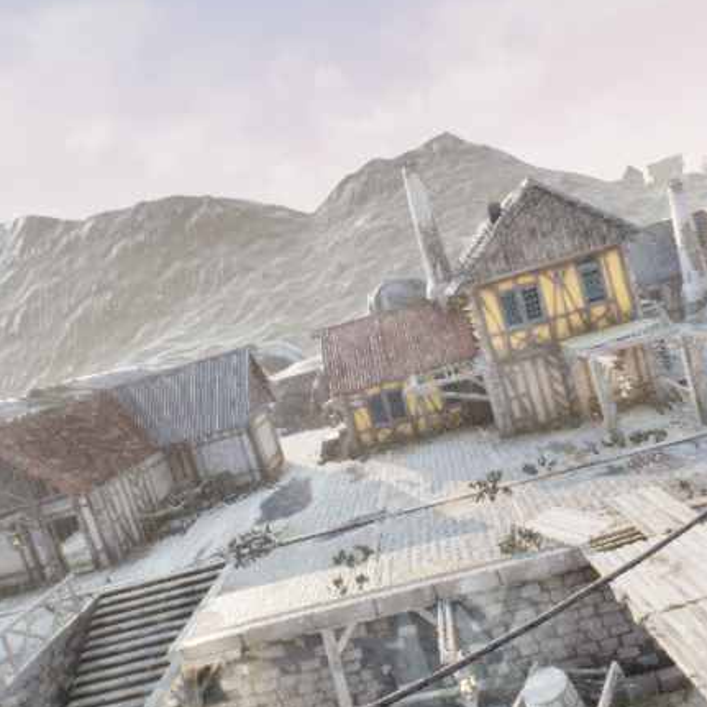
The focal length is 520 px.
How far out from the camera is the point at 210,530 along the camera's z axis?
1994 cm

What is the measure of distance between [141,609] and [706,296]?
2973 cm

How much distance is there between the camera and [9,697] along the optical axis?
13.4 meters

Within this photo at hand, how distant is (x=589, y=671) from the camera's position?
32.5 feet

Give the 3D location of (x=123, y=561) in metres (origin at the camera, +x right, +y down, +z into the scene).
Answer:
(-8.11, 7.41, 19.26)

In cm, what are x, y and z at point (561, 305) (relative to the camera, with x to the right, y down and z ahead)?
(772, -177, 1892)

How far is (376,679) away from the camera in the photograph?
1204 centimetres

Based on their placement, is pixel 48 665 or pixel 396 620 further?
pixel 48 665

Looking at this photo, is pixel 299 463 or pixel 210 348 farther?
pixel 210 348

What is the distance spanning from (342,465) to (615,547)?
13463 mm

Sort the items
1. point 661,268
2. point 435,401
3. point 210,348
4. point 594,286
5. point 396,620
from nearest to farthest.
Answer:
point 396,620 → point 594,286 → point 435,401 → point 661,268 → point 210,348

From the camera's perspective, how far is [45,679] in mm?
14555

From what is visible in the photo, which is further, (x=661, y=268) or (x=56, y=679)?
(x=661, y=268)

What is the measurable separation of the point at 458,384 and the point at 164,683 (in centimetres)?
1517

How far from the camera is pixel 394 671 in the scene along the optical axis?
11982 mm

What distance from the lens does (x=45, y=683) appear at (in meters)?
14.5

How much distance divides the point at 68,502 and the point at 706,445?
20.8 meters

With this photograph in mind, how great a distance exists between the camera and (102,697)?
1486 cm

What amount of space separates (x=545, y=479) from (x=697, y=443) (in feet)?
13.8

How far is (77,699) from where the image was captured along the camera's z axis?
1516 cm

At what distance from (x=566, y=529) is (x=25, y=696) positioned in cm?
1416

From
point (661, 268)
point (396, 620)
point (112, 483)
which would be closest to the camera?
point (396, 620)

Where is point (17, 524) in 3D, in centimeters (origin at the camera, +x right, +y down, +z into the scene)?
(-1199, 610, 1959)
